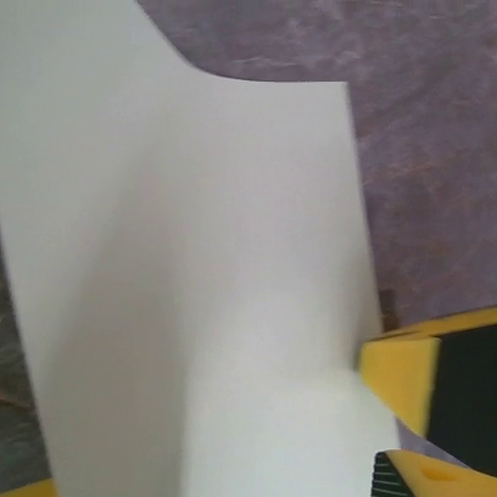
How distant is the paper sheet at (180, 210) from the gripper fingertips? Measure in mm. Approximately 84 mm
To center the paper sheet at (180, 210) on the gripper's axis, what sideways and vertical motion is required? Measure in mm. Left by 29 mm; up by 31 mm
